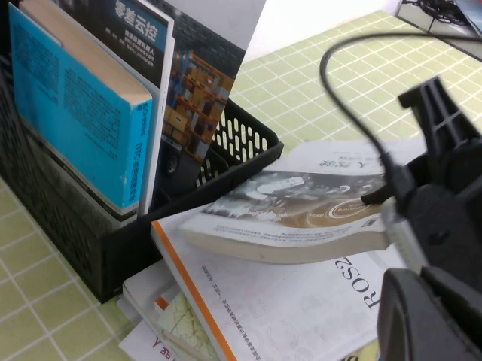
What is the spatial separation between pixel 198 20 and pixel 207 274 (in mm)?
236

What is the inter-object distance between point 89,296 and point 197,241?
15.0 centimetres

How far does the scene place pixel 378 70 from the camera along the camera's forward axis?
872 mm

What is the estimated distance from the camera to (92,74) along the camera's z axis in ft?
1.135

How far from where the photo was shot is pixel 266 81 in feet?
2.666

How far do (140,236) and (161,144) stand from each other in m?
0.114

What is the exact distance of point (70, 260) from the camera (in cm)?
49.3

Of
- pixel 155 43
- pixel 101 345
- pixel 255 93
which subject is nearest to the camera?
pixel 155 43

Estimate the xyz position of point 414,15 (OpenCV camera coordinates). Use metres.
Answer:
(0.410, -0.405, 1.105)

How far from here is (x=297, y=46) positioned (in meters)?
0.913

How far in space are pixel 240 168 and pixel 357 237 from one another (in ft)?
0.727

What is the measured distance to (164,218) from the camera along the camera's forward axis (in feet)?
1.445

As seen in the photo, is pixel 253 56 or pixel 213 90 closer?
pixel 213 90

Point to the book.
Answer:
(301, 202)

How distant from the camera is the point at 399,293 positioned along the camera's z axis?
10.0 cm

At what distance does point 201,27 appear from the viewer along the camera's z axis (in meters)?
0.435

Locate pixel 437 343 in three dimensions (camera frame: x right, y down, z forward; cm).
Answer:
(3.4, 2.8, 8.0)

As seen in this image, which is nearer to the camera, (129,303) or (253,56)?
(129,303)
